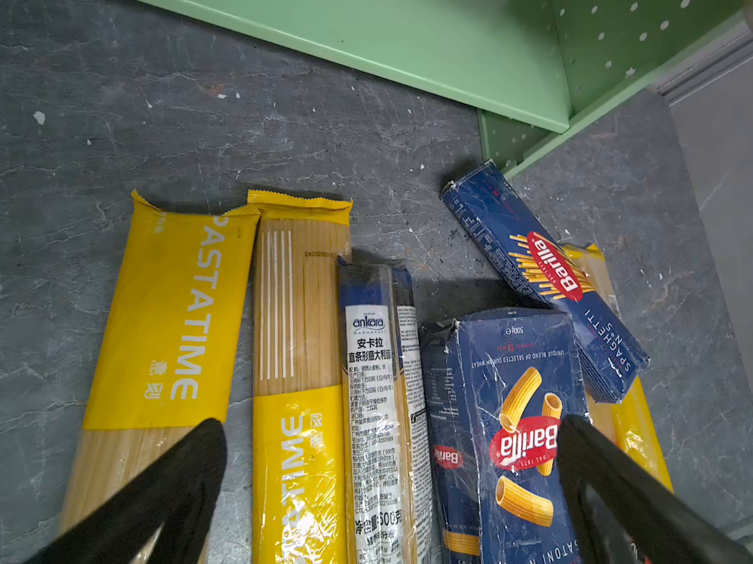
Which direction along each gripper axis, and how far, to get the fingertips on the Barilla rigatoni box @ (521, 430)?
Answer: 4.3 inches to the right / 6.6 inches down / 5.0 inches forward
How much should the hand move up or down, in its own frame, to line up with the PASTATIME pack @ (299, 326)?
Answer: 3.3 inches down
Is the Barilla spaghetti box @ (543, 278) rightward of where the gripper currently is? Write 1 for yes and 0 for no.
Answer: 1
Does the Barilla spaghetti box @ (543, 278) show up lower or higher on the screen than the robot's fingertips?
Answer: Higher
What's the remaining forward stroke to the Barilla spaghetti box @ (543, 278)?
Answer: Approx. 9.5 inches
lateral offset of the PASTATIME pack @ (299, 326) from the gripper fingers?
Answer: 2.9 inches to the left
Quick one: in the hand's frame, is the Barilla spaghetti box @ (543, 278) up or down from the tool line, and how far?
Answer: 3.9 inches down
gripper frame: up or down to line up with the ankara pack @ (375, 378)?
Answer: Down
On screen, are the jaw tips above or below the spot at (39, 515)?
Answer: Above
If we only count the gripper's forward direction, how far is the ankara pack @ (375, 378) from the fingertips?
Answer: Approx. 5.2 inches
